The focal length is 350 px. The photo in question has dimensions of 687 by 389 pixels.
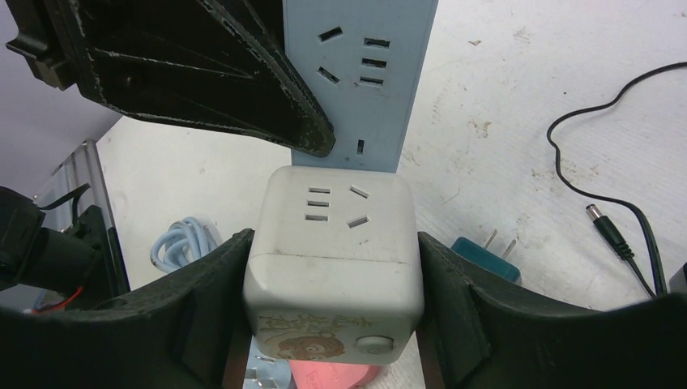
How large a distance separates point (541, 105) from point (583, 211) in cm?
8.9

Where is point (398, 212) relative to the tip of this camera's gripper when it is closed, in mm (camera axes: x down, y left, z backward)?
(-12, -23, 27)

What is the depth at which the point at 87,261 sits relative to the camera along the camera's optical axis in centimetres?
40.2

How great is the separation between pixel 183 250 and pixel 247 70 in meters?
0.297

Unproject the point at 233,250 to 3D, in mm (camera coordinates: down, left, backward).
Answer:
(18, 35, -115)

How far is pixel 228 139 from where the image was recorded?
423 millimetres

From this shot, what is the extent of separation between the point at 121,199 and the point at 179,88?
432mm

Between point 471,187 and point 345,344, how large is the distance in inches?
7.00

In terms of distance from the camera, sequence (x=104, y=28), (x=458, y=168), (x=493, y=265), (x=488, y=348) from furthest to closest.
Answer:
(x=458, y=168) → (x=493, y=265) → (x=104, y=28) → (x=488, y=348)

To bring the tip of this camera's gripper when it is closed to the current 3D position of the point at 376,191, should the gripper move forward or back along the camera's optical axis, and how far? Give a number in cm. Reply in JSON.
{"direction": "back", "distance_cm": 2.1}

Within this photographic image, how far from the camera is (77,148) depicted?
24.01 inches

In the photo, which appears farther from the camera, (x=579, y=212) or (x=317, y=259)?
(x=579, y=212)

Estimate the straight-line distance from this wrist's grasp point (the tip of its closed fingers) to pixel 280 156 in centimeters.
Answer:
23.3

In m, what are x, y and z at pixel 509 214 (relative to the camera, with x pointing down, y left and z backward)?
(0.014, -0.113, -0.235)

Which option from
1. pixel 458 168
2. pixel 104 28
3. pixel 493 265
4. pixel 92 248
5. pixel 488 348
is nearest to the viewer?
pixel 488 348

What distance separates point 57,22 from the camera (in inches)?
3.91

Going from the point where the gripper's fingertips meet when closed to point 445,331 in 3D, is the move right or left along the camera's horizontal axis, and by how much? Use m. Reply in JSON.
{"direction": "right", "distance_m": 0.031}

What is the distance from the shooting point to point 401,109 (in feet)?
0.391

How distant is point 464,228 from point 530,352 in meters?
0.201

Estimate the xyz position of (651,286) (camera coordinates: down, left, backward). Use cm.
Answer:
(4.9, -16.6, -18.5)

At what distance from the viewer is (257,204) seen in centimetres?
35.0

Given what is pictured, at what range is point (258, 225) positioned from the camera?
118 mm

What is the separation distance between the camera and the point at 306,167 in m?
0.136

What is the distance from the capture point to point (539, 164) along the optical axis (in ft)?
0.793

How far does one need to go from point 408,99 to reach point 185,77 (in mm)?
76

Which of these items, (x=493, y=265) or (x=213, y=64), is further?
(x=493, y=265)
